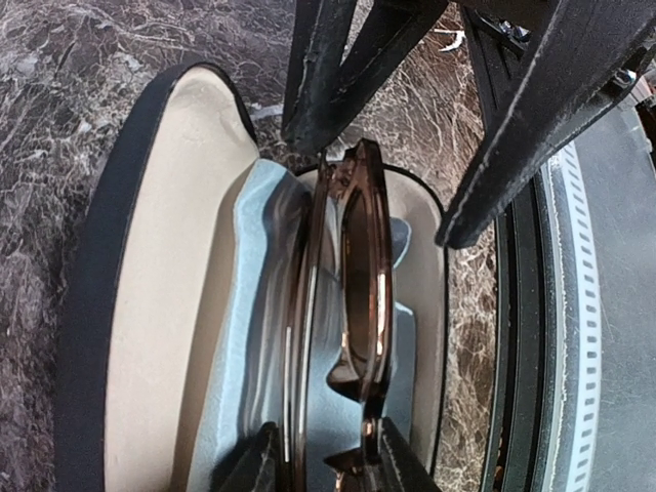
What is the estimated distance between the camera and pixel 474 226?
0.063m

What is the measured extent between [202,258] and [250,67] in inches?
3.96

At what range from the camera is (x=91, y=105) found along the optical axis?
111 mm

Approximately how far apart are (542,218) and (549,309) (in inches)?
2.32

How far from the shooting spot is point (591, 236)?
219 mm

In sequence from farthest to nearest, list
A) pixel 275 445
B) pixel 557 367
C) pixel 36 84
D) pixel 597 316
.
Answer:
pixel 597 316 → pixel 557 367 → pixel 36 84 → pixel 275 445

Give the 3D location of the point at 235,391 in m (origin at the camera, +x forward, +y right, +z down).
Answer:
(0.084, -0.022, 0.037)

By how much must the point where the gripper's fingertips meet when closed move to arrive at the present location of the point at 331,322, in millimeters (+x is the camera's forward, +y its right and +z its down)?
(6, 1, -33)

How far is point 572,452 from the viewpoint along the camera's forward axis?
0.157m

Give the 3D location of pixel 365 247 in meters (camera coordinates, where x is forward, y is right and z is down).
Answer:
(0.083, 0.011, 0.000)

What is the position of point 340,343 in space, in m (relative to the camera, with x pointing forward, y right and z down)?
(0.093, 0.006, 0.026)

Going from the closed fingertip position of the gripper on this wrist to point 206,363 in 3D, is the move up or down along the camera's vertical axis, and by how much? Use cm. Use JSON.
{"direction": "up", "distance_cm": 2.5}

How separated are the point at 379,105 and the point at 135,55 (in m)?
0.119

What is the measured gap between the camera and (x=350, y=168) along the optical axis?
0.092 meters

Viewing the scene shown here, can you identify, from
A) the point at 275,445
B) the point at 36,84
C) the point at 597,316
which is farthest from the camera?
the point at 597,316

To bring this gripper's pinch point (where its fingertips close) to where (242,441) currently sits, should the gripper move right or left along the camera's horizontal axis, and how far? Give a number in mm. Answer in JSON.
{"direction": "left", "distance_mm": 23}

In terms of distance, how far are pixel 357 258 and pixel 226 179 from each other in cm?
4.3

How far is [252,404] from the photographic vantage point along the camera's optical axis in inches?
3.41

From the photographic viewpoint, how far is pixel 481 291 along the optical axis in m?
0.159

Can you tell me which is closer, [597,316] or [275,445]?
[275,445]

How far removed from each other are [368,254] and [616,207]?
0.338 metres

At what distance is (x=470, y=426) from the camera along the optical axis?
137 millimetres

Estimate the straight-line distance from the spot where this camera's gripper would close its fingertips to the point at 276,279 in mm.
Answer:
48

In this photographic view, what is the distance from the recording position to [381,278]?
7.8 cm

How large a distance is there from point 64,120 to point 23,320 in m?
0.076

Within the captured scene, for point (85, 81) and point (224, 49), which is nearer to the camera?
point (85, 81)

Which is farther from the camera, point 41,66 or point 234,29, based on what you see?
point 234,29
